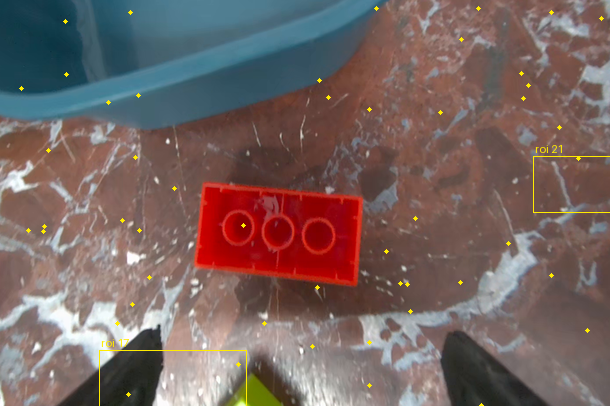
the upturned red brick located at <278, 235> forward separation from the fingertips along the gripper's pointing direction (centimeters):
3.7
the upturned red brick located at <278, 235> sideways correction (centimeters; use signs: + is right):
-0.7
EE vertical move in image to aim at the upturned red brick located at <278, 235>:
up
